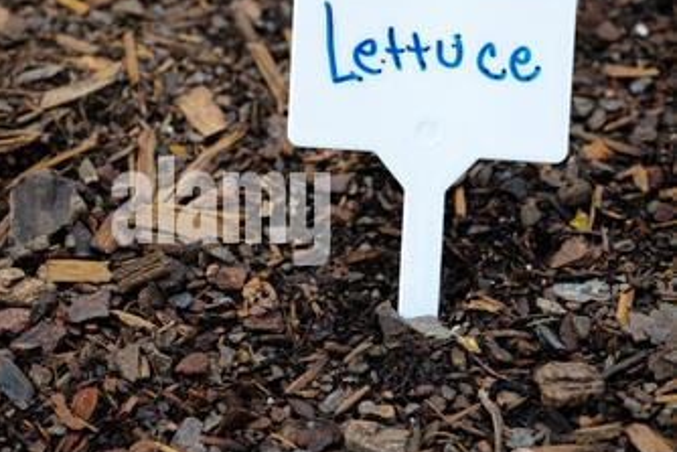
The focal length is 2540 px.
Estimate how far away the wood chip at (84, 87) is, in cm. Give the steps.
Edge pixels: (38, 106), (121, 70)
Actual span ≈ 2.3 cm
Apparent span = √((121 − 38)² + (106 − 70)²) = 90 px
Distance = focal length × actual span ÷ apparent span = 2540 × 2.3 ÷ 90 = 64.9 cm
